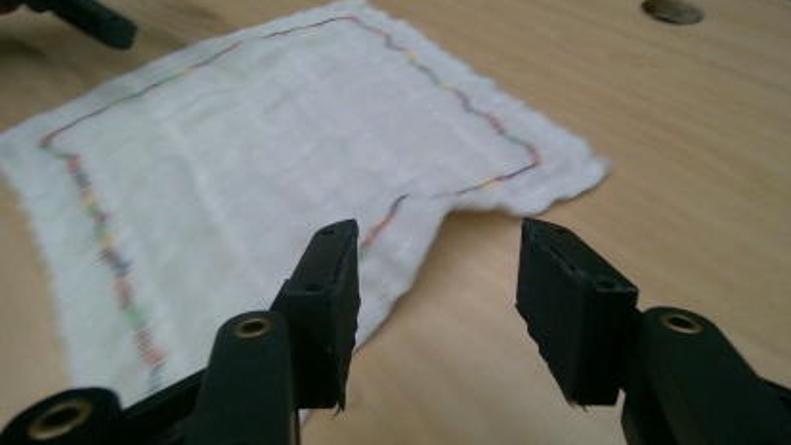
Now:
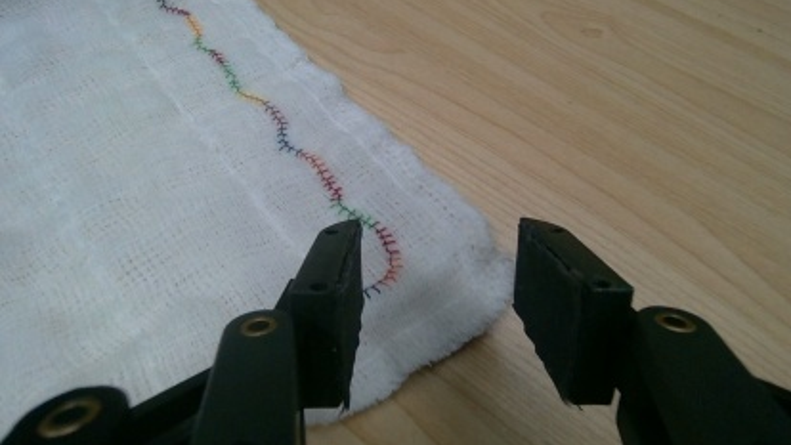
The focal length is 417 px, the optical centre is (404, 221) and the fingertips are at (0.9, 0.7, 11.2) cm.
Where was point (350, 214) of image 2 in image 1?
[510, 139]
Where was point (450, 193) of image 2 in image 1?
[566, 132]
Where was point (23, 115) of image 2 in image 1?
[329, 91]
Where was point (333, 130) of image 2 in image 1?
[495, 103]
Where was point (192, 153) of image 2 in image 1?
[420, 110]
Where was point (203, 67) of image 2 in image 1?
[418, 73]
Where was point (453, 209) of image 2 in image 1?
[569, 138]
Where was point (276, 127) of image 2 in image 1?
[462, 101]
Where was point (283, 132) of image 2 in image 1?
[467, 103]
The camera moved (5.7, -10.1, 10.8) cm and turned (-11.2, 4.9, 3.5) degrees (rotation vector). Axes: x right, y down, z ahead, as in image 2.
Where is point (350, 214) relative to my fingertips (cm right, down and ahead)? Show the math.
Same point in image 1: (510, 139)
Lens distortion: small
Without the rotation = (510, 139) rotated by (11.2, -4.9, -3.5) degrees = (470, 46)
Disparity in y = 46 - 214 = -168 px
Pixels from centre = 46 - 221 = -175 px
Depth = (focal length × move down - pixels from centre × move ahead) / disparity = (417 × (-10.1) - (-175) × 10.8) / (-168) = (-4211.7 - (-1890)) / (-168) = -2321.7 / (-168) = 13.8 cm
Right of the camera = (x - centre x) × depth / focal length = (350 - 404) × 13.8 / 417 = -1.8 cm
Down from the camera = (y - centre y) × depth / focal length = (214 - 221) × 13.8 / 417 = -0.2 cm
From the fingertips = (right, down, depth) - fingertips = (-1.8, -0.2, 13.8) - (0.9, 0.7, 11.2) = (-2.7, -0.9, 2.6) cm
Between the fingers? no
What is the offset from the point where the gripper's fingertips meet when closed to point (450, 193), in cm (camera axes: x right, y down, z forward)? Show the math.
Same point in image 1: (566, 132)
Lens distortion: small
Without the rotation = (566, 132) rotated by (11.2, -4.9, -3.5) degrees = (527, 37)
Disparity in y = 37 - 193 = -156 px
Pixels from centre = 37 - 221 = -184 px
Depth = (focal length × move down - pixels from centre × move ahead) / disparity = (417 × (-10.1) - (-184) × 10.8) / (-156) = (-4211.7 - (-1987.2)) / (-156) = -2224.5 / (-156) = 14.3 cm
Right of the camera = (x - centre x) × depth / focal length = (450 - 404) × 14.3 / 417 = 1.6 cm
Down from the camera = (y - centre y) × depth / focal length = (193 - 221) × 14.3 / 417 = -1.0 cm
From the fingertips = (right, down, depth) - fingertips = (1.6, -1.0, 14.3) - (0.9, 0.7, 11.2) = (0.7, -1.7, 3.1) cm
Between the fingers? no
